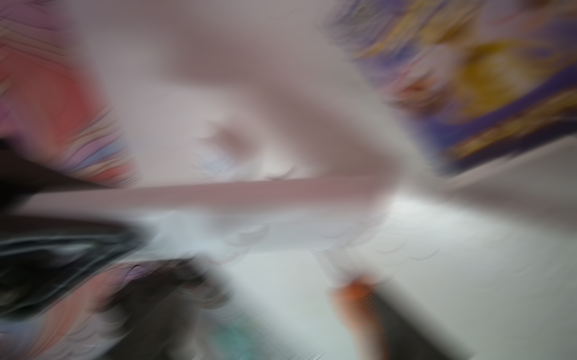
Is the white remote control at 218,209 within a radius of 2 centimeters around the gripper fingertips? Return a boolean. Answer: False
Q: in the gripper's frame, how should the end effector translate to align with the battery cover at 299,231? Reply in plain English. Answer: The move is 1.3 centimeters to the right and 1.6 centimeters up.
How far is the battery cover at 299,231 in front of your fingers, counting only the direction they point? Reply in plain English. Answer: About 2.3 centimeters, forward only.
